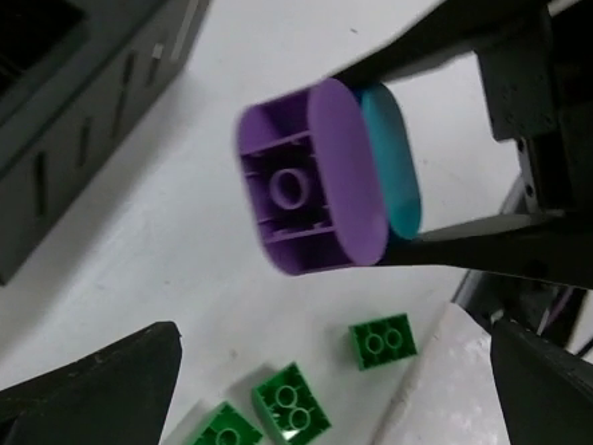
Toward the green lego at x=382, y=341 in the image: is the purple lego at x=304, y=146 moved up or down?
Down
From the camera's view, is the gripper positioned to the right of the green lego at x=382, y=341?
No
In terms of distance from the camera, is the purple lego at x=304, y=146 closer or farther than the green lego at x=382, y=341?
Closer
